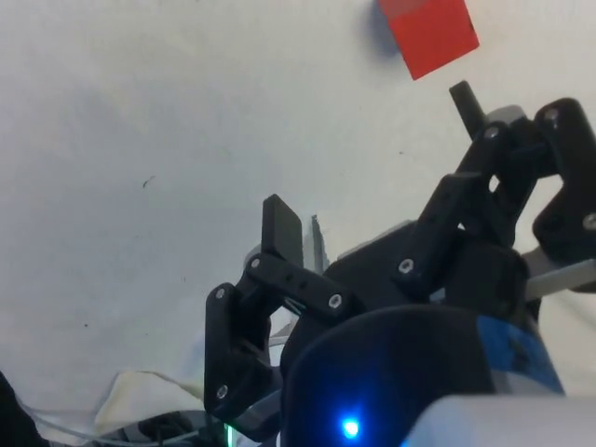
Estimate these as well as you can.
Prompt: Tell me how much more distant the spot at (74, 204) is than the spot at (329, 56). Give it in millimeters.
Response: Around 81 millimetres

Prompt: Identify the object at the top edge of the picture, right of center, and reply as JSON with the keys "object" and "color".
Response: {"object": "block", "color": "red"}

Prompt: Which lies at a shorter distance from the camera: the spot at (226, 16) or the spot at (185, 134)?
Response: The spot at (226, 16)

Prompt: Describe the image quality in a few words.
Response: Slightly soft and low resolution

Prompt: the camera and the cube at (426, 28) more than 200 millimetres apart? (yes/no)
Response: Yes

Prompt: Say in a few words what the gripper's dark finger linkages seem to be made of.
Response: Black plastic or coated metal

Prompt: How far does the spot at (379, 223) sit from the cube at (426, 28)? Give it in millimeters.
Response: Around 218 millimetres

